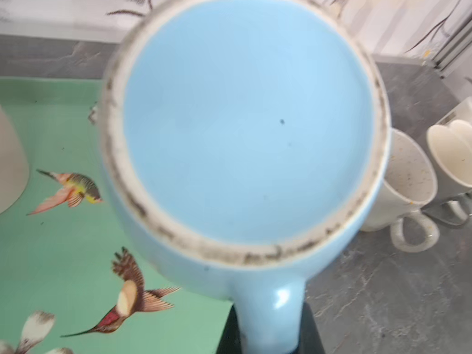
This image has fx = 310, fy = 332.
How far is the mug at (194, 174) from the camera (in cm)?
5.4
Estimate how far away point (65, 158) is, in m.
0.283
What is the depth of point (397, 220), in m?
0.335
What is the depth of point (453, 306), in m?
0.376
